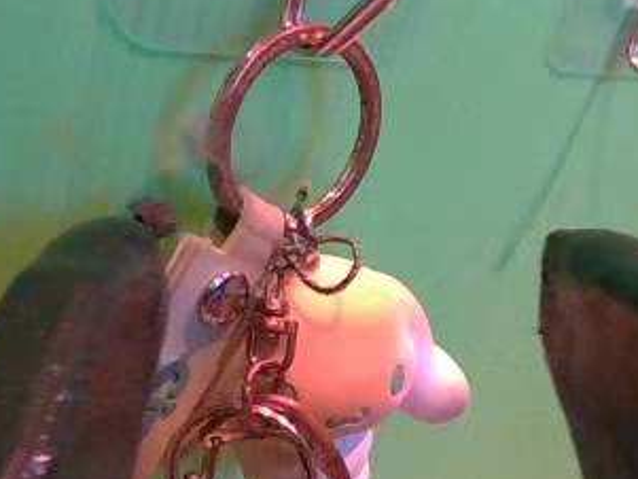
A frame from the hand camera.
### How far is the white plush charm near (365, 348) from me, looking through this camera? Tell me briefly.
12.4 cm or so.

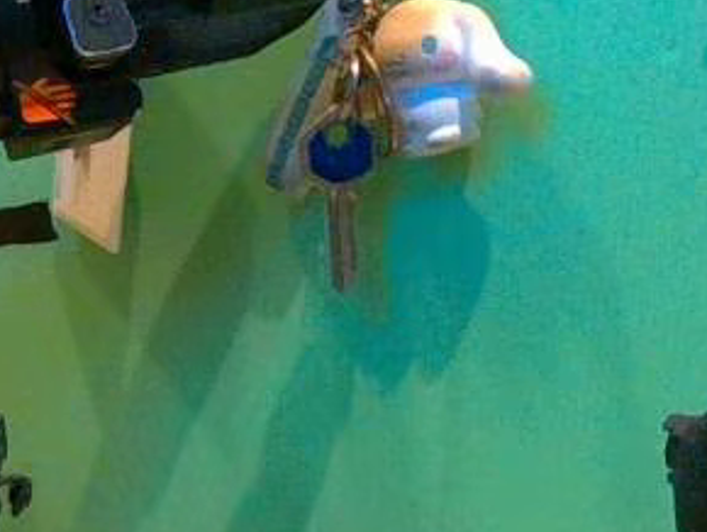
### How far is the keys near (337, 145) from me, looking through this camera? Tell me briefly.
26.2 cm or so.

